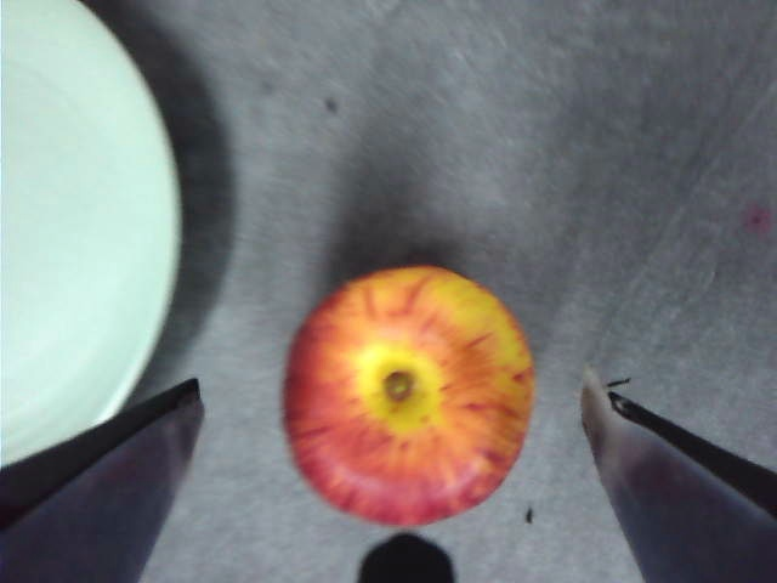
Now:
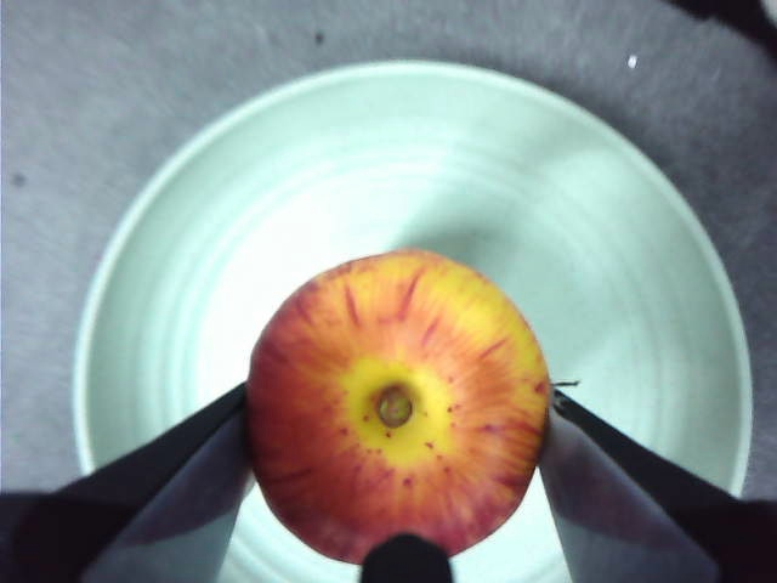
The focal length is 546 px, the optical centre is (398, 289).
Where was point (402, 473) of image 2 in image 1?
moved
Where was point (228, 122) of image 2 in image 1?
out of view
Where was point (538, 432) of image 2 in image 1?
on the gripper
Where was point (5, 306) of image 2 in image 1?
out of view
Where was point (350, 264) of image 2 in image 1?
moved
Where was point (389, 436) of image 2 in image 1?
moved
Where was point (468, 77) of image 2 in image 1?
out of view
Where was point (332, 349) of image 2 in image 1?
moved
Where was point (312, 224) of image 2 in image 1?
out of view
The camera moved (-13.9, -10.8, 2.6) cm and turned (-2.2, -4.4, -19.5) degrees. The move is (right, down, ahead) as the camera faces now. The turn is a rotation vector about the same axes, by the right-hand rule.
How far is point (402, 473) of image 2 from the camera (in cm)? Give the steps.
Same point in image 1: it moved, so can't triangulate
Depth by eye ≈ 10.4 cm
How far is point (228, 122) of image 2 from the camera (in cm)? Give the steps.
Same point in image 1: out of view, so can't triangulate
Depth by eye ≈ 16.8 cm
